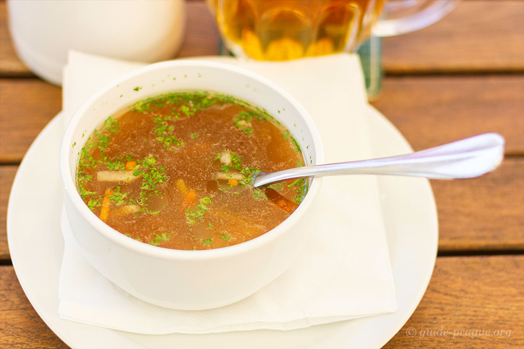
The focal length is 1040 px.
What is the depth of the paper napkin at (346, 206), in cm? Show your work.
Edges: (59, 225), (383, 225)
Real span across the line of sight ≈ 16.5 cm
Apparent span = 383 - 59 = 324 px
Distance = focal length · real span / apparent span = 1040 · 16.5 / 324 = 53.0 cm
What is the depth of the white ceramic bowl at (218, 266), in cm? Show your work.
Edges: (62, 184), (321, 184)
Real span across the line of sight ≈ 12.3 cm
Apparent span = 321 - 62 = 259 px
Distance = focal length · real span / apparent span = 1040 · 12.3 / 259 = 49.4 cm
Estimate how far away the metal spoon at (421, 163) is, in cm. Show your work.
Edges: (253, 187), (505, 142)
Real span across the line of sight ≈ 11.8 cm
Apparent span = √((505 - 253)² + (187 - 142)²) = 256 px
Distance = focal length · real span / apparent span = 1040 · 11.8 / 256 = 47.9 cm
